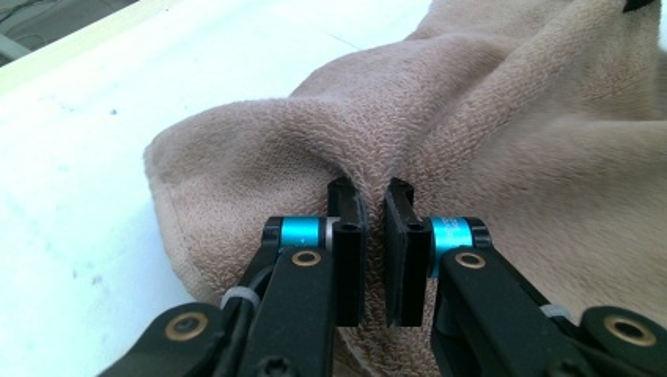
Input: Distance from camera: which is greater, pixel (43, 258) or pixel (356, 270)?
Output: Pixel (43, 258).
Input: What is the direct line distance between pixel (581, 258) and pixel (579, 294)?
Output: Approximately 0.019 meters.
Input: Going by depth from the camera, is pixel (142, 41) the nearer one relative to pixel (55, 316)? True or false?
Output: False.
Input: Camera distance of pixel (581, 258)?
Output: Approximately 0.174 meters.
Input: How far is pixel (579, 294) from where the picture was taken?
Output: Approximately 0.165 meters.
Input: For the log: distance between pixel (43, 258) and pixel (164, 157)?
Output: Approximately 0.113 meters.
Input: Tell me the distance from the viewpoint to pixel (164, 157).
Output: Approximately 0.168 meters.
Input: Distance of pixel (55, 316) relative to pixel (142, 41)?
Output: Approximately 0.254 meters.
